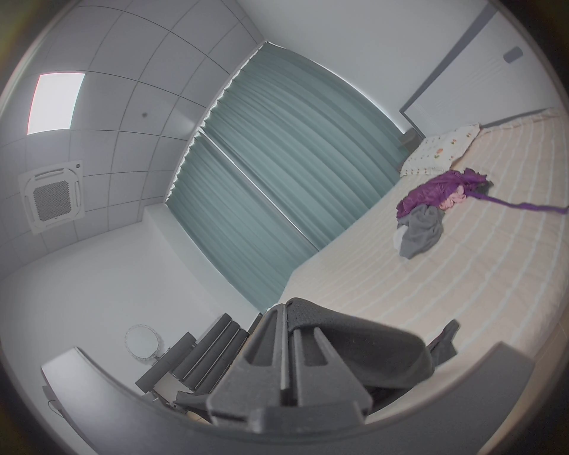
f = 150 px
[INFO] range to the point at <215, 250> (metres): 2.46
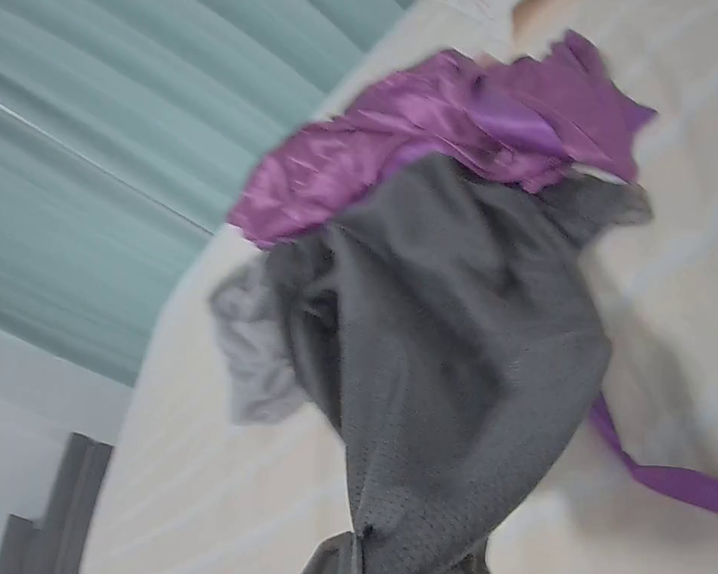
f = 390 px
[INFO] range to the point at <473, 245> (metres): 0.21
